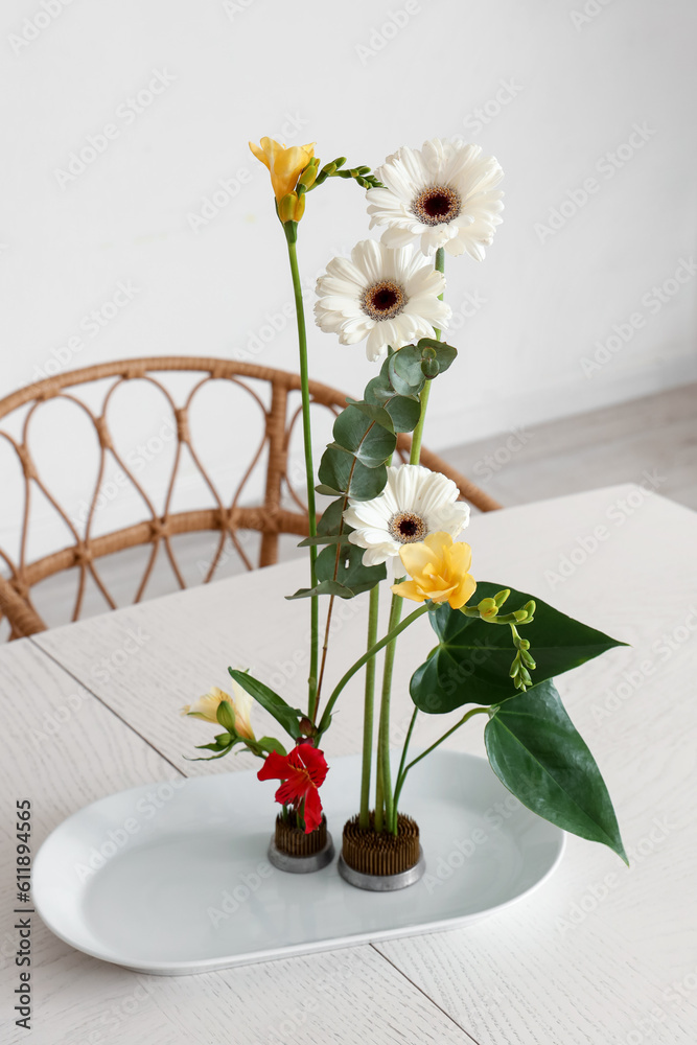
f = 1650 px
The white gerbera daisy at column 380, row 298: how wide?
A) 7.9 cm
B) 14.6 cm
A
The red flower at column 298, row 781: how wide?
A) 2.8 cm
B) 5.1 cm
B
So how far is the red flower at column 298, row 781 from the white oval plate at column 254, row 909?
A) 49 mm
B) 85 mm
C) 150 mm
C
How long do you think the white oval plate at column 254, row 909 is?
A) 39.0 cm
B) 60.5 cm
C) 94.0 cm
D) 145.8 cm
A
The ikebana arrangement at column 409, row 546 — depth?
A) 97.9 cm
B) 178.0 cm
A
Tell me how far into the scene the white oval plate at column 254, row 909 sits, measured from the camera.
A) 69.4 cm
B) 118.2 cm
B
